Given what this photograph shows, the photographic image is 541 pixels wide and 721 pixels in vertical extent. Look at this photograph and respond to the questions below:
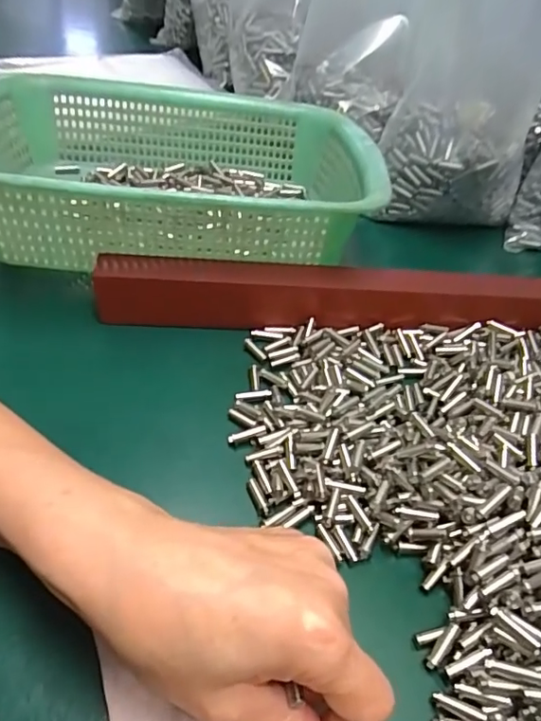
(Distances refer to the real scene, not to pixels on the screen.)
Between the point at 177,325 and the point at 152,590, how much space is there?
0.221 meters

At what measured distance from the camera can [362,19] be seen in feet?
1.675

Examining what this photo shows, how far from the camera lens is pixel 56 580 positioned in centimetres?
17.2

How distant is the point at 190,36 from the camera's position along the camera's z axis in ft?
2.653

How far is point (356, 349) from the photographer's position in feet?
1.163

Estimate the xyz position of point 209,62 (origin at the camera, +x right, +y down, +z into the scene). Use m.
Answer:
(-0.076, -0.378, 0.710)

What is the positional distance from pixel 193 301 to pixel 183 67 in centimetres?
47.8

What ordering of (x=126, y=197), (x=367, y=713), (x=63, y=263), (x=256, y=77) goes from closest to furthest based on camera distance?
(x=367, y=713) → (x=126, y=197) → (x=63, y=263) → (x=256, y=77)

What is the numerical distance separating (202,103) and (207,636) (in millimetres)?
453

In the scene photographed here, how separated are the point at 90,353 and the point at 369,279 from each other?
0.634 ft

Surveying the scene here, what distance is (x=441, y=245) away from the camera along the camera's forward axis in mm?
516

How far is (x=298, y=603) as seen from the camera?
162 millimetres

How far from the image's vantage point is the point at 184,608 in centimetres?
16.2

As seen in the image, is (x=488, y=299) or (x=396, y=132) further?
(x=396, y=132)

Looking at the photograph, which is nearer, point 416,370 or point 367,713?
point 367,713

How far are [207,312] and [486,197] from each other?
27.4cm

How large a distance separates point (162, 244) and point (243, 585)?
246 mm

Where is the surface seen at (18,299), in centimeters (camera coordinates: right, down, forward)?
(-17.0, -4.0, 37.1)

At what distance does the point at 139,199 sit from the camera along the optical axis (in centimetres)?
32.0

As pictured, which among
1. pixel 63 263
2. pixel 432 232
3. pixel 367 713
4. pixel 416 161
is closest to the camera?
pixel 367 713

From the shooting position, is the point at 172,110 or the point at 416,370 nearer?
the point at 416,370

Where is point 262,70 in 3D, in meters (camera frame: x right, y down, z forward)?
(-0.007, -0.316, 0.608)

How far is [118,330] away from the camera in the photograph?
14.22 inches
